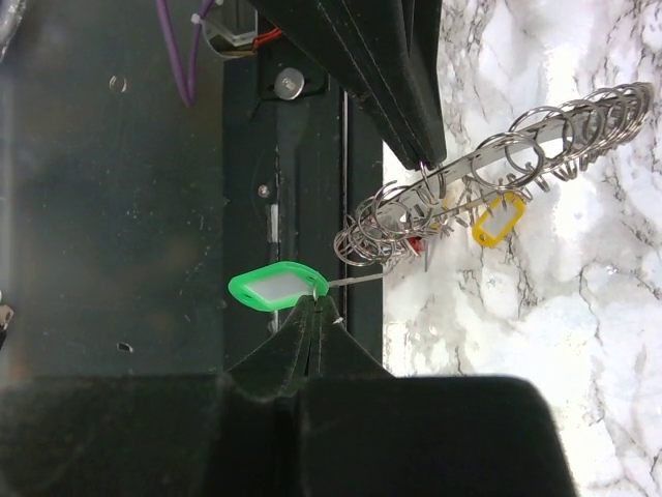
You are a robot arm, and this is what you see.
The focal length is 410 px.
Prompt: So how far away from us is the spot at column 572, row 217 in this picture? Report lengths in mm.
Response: around 292 millimeters

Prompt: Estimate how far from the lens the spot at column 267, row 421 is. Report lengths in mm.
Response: around 46 millimeters

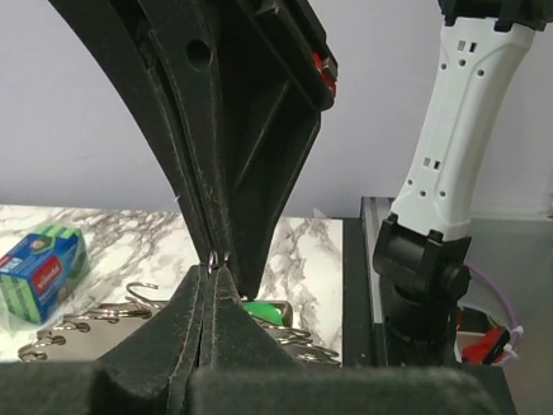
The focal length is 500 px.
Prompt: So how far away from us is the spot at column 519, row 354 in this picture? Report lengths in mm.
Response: around 553 millimeters

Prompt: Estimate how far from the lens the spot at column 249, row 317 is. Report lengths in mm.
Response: around 102 millimeters

